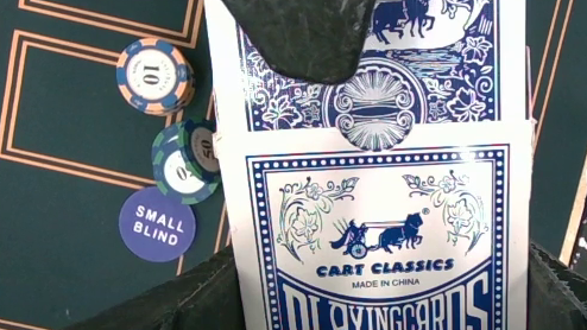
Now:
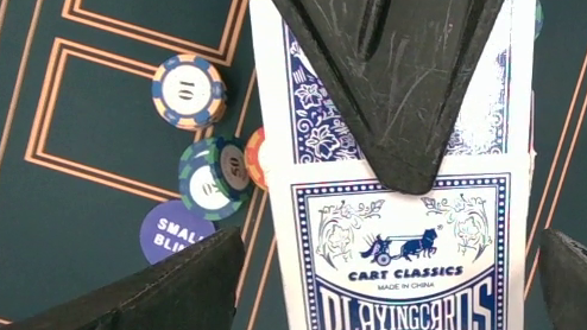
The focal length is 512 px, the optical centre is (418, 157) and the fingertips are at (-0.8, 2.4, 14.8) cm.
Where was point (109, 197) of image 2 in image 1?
[84, 188]
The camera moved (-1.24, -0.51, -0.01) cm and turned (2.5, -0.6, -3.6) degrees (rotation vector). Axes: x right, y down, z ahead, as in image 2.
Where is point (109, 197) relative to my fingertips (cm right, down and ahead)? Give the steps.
Match in image 1: (84, 188)
Lens distortion: small
Corrected for the turn = (84, 188) rotated by (-2.5, 0.6, 3.6) degrees = (89, 189)
Shift in x = 89 − 109 = -20 px
Pixels from centre = 89 − 418 = -329 px
Depth = (focal length × move right − pixels from centre × move ahead) ÷ shift = (512 × (-1.24) − (-329) × (-0.01)) ÷ (-20) = (-634.88 − 3.29) ÷ (-20) = -638.17 ÷ (-20) = 31.9 cm
Right of the camera = (x − centre x) × depth ÷ focal length = (109 − 418) × 31.9 ÷ 512 = -19.3 cm
Down from the camera = (y − centre y) × depth ÷ focal length = (197 − 157) × 31.9 ÷ 512 = 2.5 cm
From the fingertips = (right, down, depth) − fingertips = (-19.3, 2.5, 31.9) − (-0.8, 2.4, 14.8) = (-18.5, 0.1, 17.1) cm
Between the fingers? no
